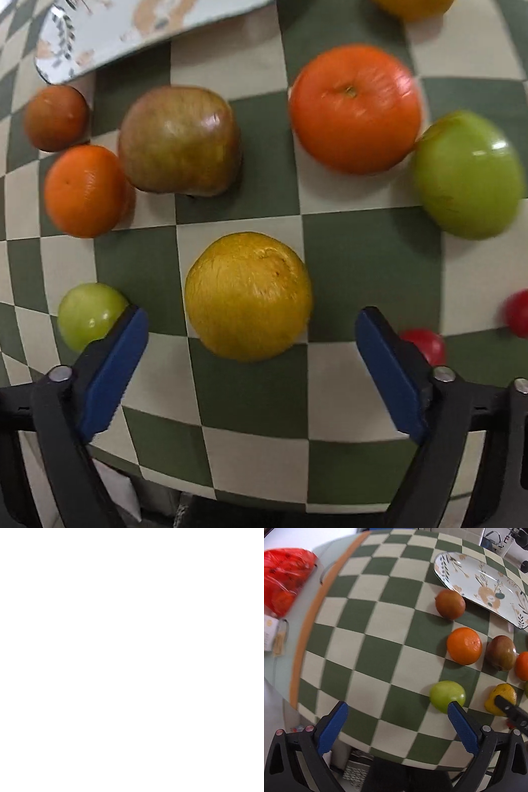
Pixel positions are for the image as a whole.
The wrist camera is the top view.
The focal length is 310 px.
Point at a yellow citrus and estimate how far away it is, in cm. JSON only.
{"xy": [248, 302], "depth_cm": 12.4}
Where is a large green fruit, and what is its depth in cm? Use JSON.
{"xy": [469, 173], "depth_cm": 9.2}
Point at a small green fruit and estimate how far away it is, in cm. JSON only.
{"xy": [90, 315], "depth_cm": 17.1}
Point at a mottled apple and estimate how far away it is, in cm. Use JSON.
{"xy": [180, 140], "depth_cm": 12.6}
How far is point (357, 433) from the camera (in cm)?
14.9
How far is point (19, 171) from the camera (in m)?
0.246
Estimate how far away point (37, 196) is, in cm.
23.3
